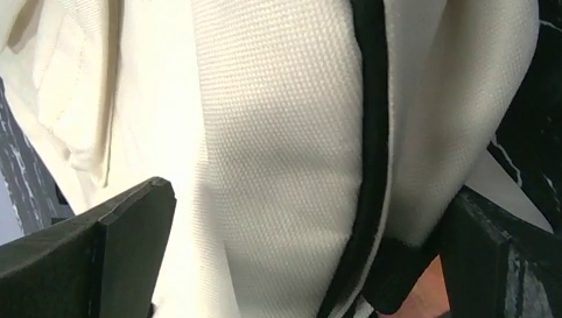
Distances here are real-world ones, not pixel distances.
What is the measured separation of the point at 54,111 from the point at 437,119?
0.219 meters

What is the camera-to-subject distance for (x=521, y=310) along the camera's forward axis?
0.279ft

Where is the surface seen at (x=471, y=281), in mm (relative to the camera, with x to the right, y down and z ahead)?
(44, 28, 113)

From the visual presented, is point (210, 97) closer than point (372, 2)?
No

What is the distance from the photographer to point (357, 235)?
118mm

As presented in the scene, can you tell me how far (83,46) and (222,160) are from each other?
0.159 metres

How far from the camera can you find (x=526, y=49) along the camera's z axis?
0.113 meters

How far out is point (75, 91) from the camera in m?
0.258

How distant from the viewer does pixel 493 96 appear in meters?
0.115

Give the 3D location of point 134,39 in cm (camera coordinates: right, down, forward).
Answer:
(-5.8, -4.8, 20.5)

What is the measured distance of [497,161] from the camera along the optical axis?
165 millimetres

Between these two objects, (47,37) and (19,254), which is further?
(47,37)

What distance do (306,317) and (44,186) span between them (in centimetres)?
48.8

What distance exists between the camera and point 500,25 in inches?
4.32

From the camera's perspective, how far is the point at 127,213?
12.3cm

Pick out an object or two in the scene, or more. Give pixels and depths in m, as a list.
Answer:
- bag [262,56]: 0.099 m
- black zipper strip [362,21]: 0.089 m

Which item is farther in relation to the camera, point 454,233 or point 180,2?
point 180,2

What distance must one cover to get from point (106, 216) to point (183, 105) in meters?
0.073
